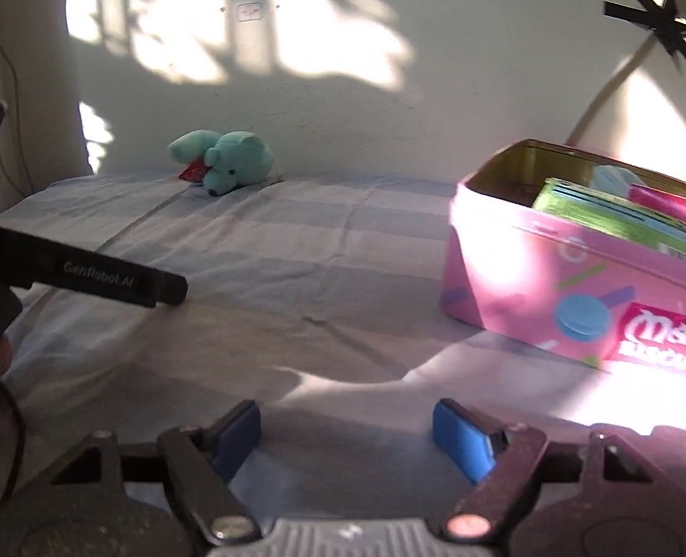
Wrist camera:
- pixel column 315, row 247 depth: 28.5 cm
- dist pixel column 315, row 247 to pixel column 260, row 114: 27.3 cm
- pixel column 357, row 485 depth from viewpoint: 12.8 cm
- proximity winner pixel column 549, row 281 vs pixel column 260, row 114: pixel column 549, row 281
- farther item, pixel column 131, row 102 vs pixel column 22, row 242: pixel column 131, row 102
